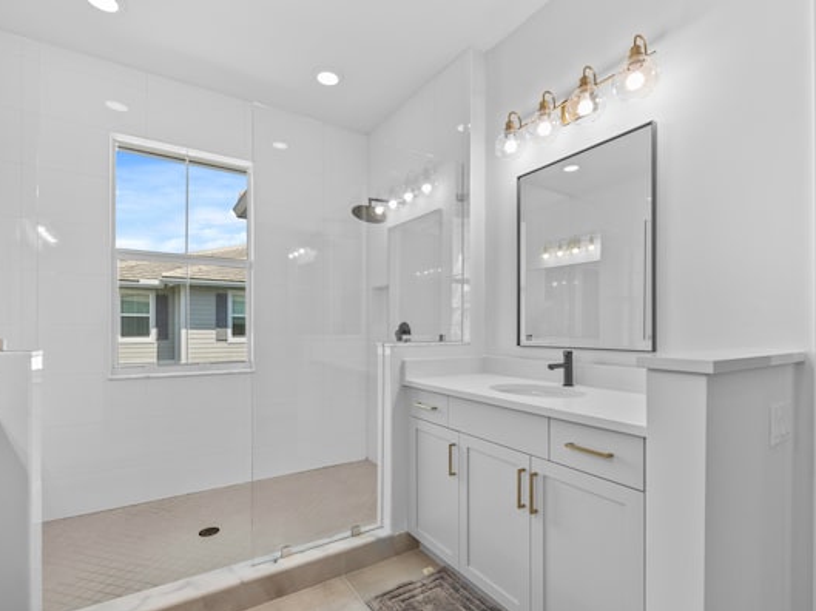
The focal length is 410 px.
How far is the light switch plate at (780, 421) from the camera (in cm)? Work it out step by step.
Endpoints: (781, 402), (780, 444)
Actual span ≈ 12.1 cm
Span in pixels = sqrt((781 - 780)^2 + (444 - 402)^2) = 42 px
Distance from the camera = focal length * actual span / span in pixels = 410 * 12.1 / 42 = 118.1 cm
